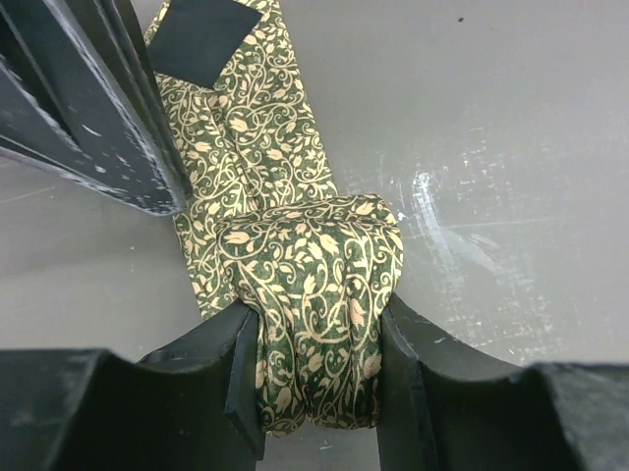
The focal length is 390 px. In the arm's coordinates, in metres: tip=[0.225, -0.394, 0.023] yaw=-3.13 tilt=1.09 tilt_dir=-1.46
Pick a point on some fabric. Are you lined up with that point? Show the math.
Fabric: at (315, 265)
Where the gripper would land, going straight down: (321, 285)
Gap right in the image ≈ 0.008 m
Gap up in the image ≈ 0.001 m
Image right, in the arm's axes = (cos(yaw), sin(yaw)) = (cos(-3.13), sin(-3.13)) = (-1.000, -0.012)
Image up, in the arm's axes = (-sin(yaw), cos(yaw)) = (0.012, -1.000)
Move = gap right × image right + gap up × image up = 0.008 × (-1.000, -0.012) + 0.001 × (0.012, -1.000) = (-0.008, -0.001) m
Target = tip + move = (0.225, -0.394) + (-0.008, -0.001) = (0.217, -0.395) m
Distance to move = √((-0.008)² + (-0.001)²) = 0.008 m
Lined up (within 0.02 m)? 0.008 < 0.02, so yes
